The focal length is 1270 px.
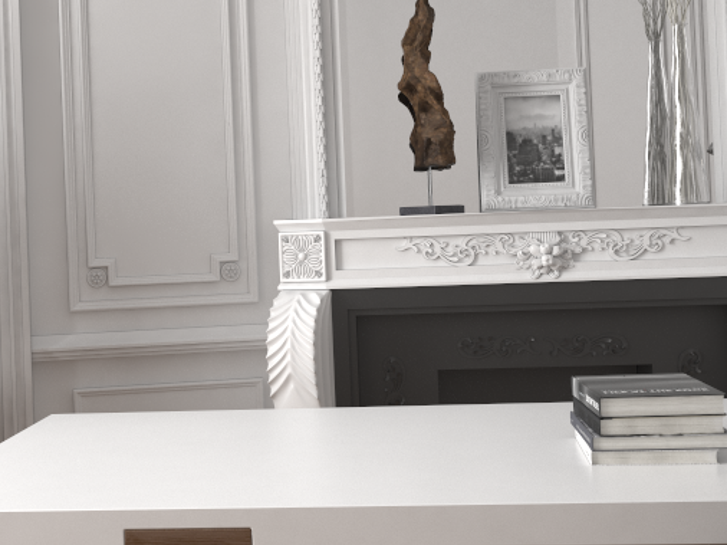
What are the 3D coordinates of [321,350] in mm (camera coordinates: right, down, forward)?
(-119, 213, 3527)

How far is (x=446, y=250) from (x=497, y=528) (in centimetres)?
188

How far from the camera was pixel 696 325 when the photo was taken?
3706 millimetres

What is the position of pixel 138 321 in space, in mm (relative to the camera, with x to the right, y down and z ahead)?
(-700, 152, 3927)

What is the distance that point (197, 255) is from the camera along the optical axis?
396cm

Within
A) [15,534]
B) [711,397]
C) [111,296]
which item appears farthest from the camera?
[111,296]

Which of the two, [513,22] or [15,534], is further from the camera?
[513,22]

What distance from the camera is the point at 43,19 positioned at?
3822 millimetres

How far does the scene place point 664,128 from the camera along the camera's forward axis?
3937 mm

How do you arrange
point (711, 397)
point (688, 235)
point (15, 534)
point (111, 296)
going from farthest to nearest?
point (111, 296) → point (688, 235) → point (711, 397) → point (15, 534)

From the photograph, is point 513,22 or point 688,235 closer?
point 688,235

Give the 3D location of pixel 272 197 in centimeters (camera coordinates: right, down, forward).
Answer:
(-29, -24, 401)

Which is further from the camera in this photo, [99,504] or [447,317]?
[447,317]

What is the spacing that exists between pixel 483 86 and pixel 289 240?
811mm

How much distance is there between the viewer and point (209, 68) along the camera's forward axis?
3950 millimetres

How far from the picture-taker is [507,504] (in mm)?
1768

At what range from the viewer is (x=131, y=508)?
179cm

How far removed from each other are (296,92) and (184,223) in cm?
54

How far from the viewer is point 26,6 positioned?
381 cm

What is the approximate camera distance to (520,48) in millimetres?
3941

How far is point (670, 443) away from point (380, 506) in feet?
1.64

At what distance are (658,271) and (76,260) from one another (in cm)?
172

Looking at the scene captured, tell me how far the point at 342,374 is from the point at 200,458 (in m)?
1.48
